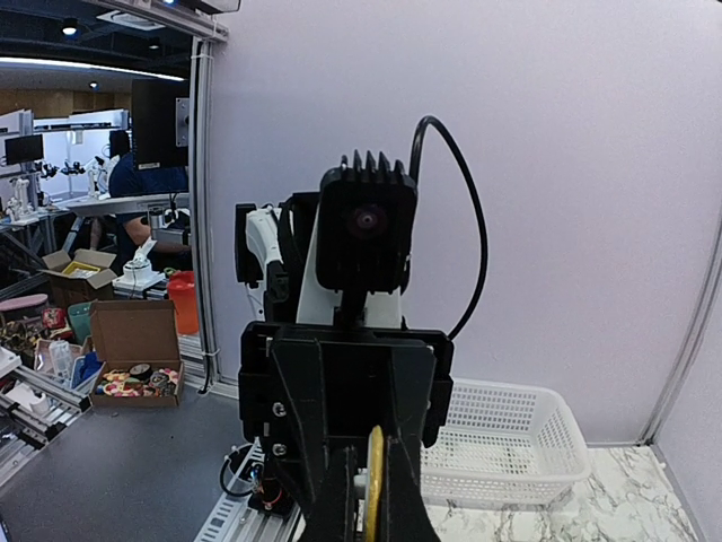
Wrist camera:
* **farther target (the point at 340,81, the point at 476,356):** The point at 476,356
* **farther target (the point at 71,381, the point at 222,381):** The point at 71,381
* **farther target (the point at 622,300, the point at 160,376):** The point at 160,376
* **the point at 487,174 distance from viewpoint:** 60.7 centimeters
